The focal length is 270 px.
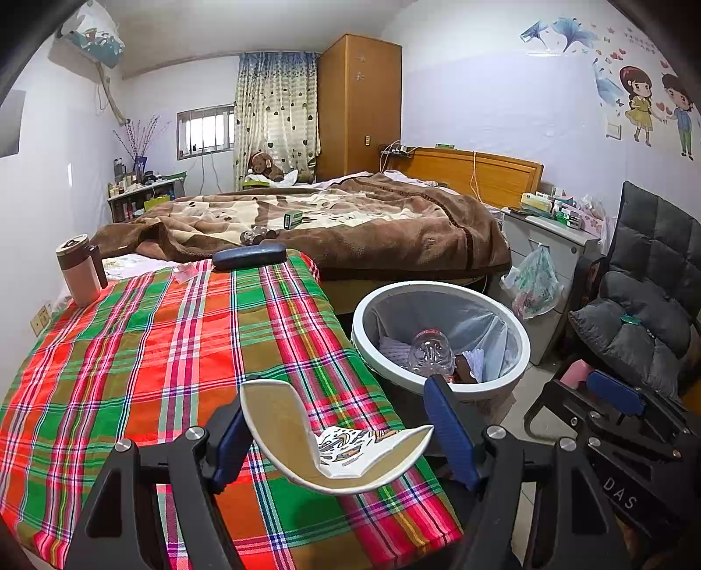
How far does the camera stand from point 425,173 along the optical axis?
175.2cm

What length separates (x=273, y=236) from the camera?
0.854 meters

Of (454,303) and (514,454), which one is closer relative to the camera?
(514,454)

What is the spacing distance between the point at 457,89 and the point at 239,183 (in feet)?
7.018

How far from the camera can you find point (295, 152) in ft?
7.971

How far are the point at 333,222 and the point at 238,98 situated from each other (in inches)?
85.64

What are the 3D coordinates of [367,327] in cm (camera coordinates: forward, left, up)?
(36.5, -2.7, -2.8)

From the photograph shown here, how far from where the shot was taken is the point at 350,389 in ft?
0.793

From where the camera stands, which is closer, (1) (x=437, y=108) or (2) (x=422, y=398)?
(2) (x=422, y=398)

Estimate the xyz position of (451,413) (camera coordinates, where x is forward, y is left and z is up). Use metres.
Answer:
(0.085, -0.037, -0.038)

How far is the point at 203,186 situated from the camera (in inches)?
88.97

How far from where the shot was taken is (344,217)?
1.090m

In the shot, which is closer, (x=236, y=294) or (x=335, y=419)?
(x=335, y=419)

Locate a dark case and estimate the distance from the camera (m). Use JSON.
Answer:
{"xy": [249, 257], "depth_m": 0.478}

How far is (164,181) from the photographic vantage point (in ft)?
5.886

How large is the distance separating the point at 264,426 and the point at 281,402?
0.013 metres

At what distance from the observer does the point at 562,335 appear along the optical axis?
860 millimetres

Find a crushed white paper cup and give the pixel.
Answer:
(332, 443)

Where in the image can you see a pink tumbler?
[81,272]

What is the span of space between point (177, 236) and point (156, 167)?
2.052m

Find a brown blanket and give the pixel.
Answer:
[350, 219]

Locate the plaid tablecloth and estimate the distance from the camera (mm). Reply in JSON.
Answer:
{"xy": [175, 350], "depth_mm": 272}
